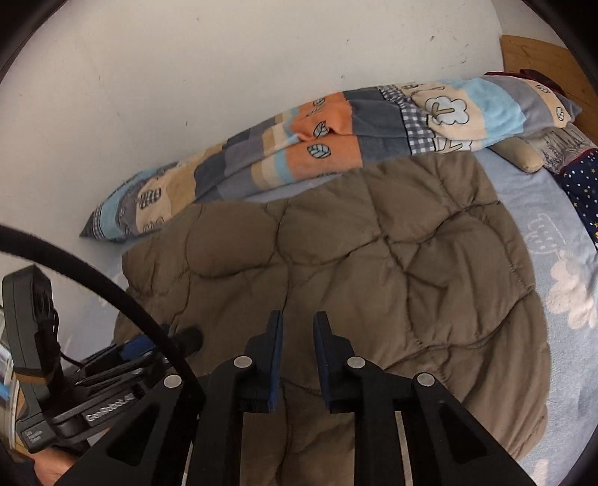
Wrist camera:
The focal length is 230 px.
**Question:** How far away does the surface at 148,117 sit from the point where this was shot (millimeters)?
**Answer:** 843 millimeters

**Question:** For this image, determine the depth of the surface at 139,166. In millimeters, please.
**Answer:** 1005 millimeters

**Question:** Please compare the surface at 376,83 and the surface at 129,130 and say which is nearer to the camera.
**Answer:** the surface at 376,83

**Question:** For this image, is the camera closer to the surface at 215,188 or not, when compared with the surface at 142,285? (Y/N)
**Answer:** N

